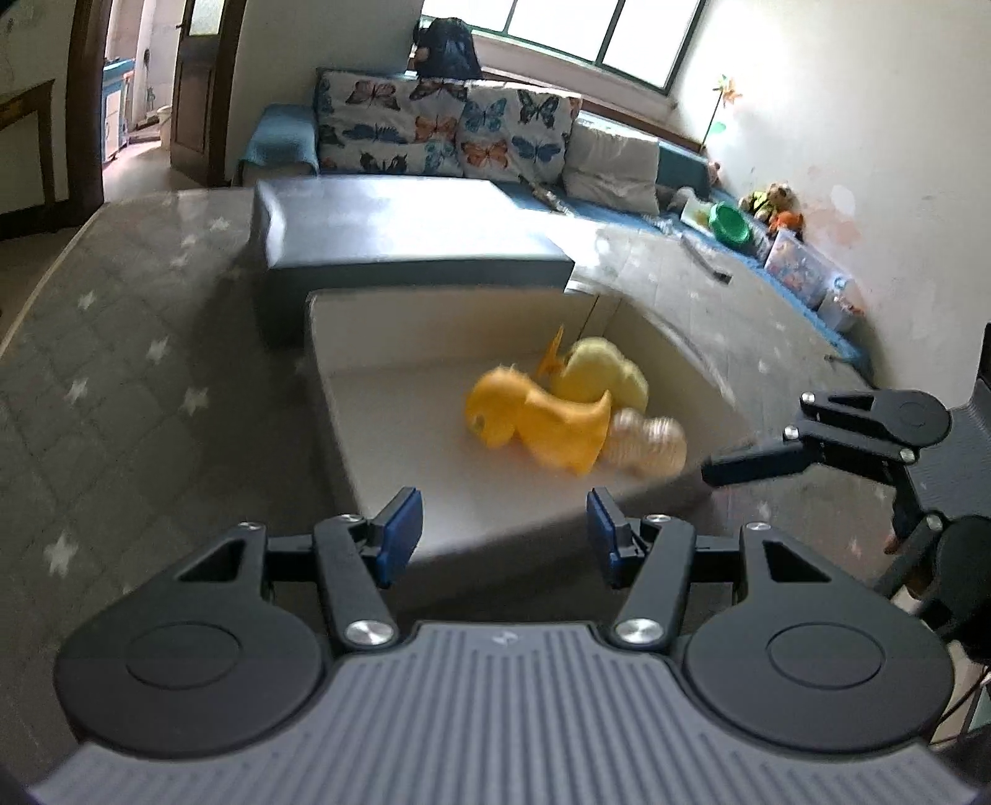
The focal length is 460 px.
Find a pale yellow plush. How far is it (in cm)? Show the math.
Location: (601, 378)
Edges: (543, 358), (647, 385)
Size in pixels = √((647 - 543)² + (385 - 358)²) = 107 px
Actual size ≈ 8.8 cm
Depth = focal length · actual size / size in pixels = 460 · 8.8 / 107 = 37.8 cm
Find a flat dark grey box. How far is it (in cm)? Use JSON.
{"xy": [397, 236], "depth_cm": 37.4}
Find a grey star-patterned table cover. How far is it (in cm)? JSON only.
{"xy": [124, 372], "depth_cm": 26.8}
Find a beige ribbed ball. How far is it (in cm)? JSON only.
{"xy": [648, 440], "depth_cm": 32.4}
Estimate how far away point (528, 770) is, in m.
0.036
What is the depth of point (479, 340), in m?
0.379
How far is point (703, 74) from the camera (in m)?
2.605
